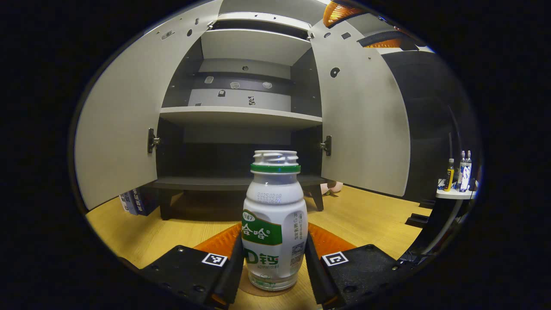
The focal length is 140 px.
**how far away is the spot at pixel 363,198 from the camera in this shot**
50.6 centimetres

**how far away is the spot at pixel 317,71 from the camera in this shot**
40.2 centimetres

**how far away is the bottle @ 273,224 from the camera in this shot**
8.3 centimetres

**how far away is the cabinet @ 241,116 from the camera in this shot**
35.0 centimetres

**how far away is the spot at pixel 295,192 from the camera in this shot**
9.6 centimetres

